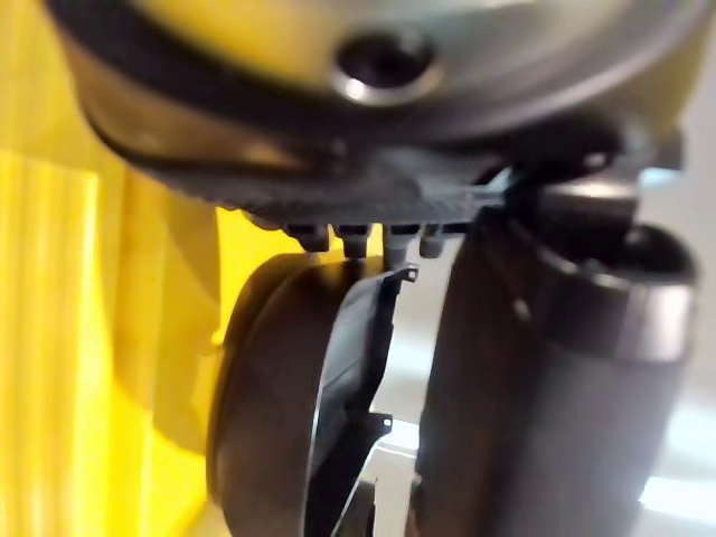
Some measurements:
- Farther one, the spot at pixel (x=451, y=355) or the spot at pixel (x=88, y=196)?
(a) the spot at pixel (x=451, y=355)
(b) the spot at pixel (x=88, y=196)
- b
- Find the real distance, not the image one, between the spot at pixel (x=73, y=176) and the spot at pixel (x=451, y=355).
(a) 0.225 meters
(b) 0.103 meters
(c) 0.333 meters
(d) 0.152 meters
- b
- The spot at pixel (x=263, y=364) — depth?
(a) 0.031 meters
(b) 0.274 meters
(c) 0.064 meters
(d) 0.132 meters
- d
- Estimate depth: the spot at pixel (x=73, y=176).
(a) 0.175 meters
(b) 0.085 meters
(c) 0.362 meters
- b
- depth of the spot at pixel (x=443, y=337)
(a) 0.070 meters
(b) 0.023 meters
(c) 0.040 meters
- a
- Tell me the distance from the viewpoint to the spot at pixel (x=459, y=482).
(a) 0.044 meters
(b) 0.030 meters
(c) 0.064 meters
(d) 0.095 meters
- c
